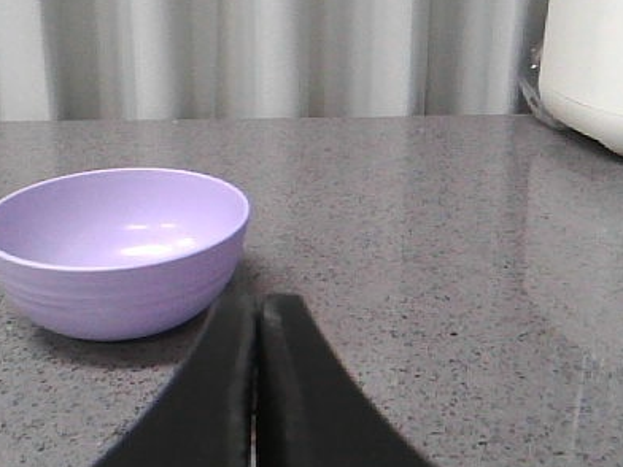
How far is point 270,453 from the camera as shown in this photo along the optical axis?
0.315 ft

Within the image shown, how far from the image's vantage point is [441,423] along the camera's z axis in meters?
0.344

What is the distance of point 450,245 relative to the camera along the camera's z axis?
0.511 m

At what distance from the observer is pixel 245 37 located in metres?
0.785

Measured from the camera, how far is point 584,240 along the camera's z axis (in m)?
0.521

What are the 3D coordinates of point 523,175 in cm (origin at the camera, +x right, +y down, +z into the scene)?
(16.6, -4.6, 63.3)

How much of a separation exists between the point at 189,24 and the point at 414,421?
0.546 meters

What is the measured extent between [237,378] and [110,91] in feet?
2.484

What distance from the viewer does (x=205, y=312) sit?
0.416m

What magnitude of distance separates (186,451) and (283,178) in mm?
553

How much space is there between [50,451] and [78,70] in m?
0.551

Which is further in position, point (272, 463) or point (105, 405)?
point (105, 405)

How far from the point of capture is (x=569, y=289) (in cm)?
45.6

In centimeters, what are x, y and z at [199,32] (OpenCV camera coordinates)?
(-11.4, -20.5, 78.4)

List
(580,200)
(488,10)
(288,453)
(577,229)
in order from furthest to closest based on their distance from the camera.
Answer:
(488,10) > (580,200) > (577,229) > (288,453)

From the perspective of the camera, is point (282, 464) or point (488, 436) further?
point (488, 436)

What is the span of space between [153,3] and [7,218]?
401 millimetres

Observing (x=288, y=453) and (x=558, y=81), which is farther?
(x=558, y=81)

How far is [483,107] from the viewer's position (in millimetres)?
837

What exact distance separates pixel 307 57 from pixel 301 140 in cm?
12.1

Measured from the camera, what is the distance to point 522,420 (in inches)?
13.70

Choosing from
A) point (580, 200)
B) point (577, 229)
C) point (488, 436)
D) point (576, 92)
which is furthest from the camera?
point (576, 92)

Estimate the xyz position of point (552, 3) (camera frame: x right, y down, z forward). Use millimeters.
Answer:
(217, -208, 714)
